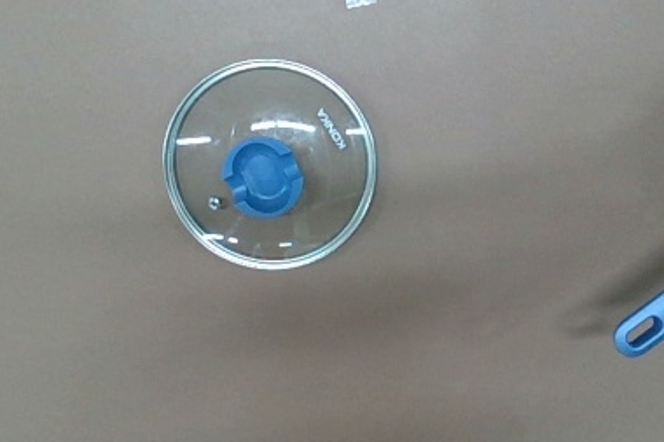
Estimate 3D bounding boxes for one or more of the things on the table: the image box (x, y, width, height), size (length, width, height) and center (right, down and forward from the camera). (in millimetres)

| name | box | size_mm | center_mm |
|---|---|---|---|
| glass pot lid | [164, 59, 212, 210] | [166, 163, 57] | [-50, -37, 525] |

